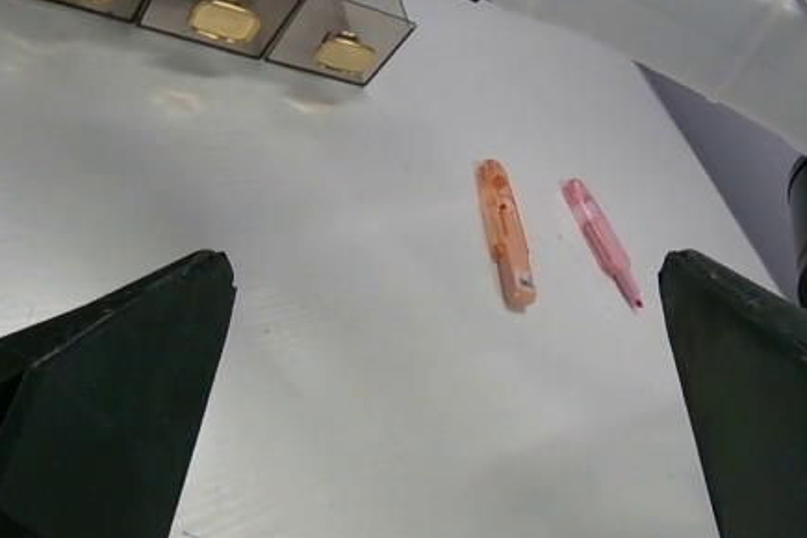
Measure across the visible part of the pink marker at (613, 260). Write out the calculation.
True size ≈ 11.6 cm
Edges: (570, 180), (639, 307)
Apparent size = √((639 − 570)² + (307 − 180)²) = 145 px
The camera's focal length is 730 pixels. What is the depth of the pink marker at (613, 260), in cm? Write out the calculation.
Depth = focal length × true size / apparent size = 730 × 11.6 / 145 = 58.4 cm
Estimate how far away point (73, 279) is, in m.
0.313
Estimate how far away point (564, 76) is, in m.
0.716
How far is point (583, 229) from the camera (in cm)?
58.4
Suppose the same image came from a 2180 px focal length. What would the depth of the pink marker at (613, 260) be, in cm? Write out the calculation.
Depth = focal length × true size / apparent size = 2180 × 11.6 / 145 = 174.4 cm
